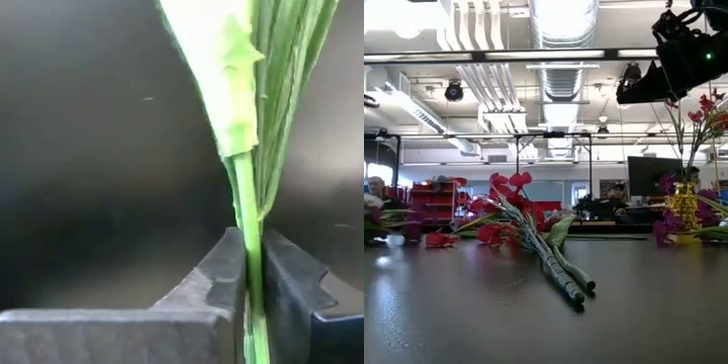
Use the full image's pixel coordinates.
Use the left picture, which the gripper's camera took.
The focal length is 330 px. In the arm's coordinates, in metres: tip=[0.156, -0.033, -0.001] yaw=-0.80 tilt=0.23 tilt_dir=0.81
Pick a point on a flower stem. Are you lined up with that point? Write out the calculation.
Flower stem: pixel (245, 202)
Where the gripper would land: (250, 233)
Error right in the image ≈ -0.004 m
Error up in the image ≈ 0.018 m
Image right, in the arm's axes = (cos(yaw), sin(yaw)) = (cos(-0.80), sin(-0.80)) = (0.697, -0.717)
Image up, in the arm's axes = (-sin(yaw), cos(yaw)) = (0.717, 0.697)
Move = error right × image right + error up × image up = -0.004 × (0.697, -0.717) + 0.018 × (0.717, 0.697) = (0.010, 0.015) m
Goal = tip + move = (0.156, -0.033) + (0.010, 0.015) = (0.166, -0.018) m
Length of the move = √(0.010² + 0.015²) = 0.018 m
Lined up (within 0.02 m)? 0.018 < 0.02, so yes
